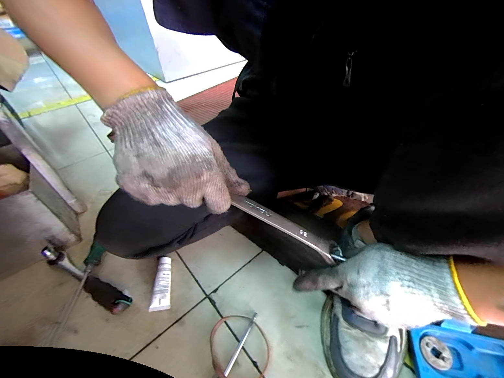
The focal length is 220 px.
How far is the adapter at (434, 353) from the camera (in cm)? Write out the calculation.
Opposite edges: (421, 338), (451, 368)
Actual span across the line of sight ≈ 5.5 cm
Apparent span = √((451 − 421)² + (368 − 338)²) = 42 px
Distance from the camera = focal length × actual span ÷ apparent span = 220 × 5.5 ÷ 42 = 28.8 cm
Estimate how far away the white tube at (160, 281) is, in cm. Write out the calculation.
Opposite edges: (161, 257), (159, 311)
Actual span across the line of sight ≈ 9.4 cm
Apparent span = √((161 − 159)² + (311 − 257)²) = 54 px
Distance from the camera = focal length × actual span ÷ apparent span = 220 × 9.4 ÷ 54 = 38.3 cm
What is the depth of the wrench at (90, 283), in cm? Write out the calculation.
Opposite edges: (43, 248), (126, 309)
Actual span across the line of sight ≈ 17.3 cm
Apparent span = √((126 − 43)² + (309 − 248)²) = 103 px
Distance from the camera = focal length × actual span ÷ apparent span = 220 × 17.3 ÷ 103 = 37.0 cm
